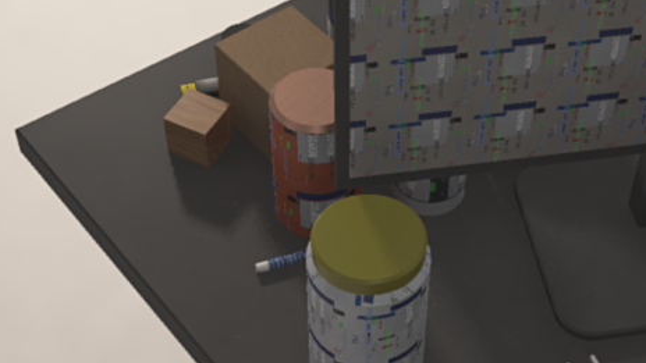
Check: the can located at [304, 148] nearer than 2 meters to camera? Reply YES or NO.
YES.
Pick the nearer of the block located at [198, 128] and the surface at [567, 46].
surface at [567, 46]
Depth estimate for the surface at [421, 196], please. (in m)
0.998
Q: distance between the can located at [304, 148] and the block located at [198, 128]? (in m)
0.135
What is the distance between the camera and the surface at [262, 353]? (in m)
0.929
